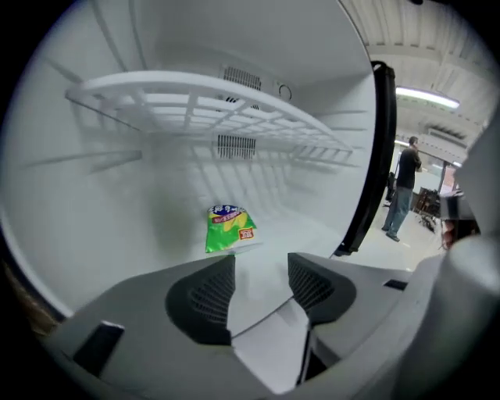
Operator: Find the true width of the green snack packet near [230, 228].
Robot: 8.5cm
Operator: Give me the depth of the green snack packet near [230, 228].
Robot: 18.9cm
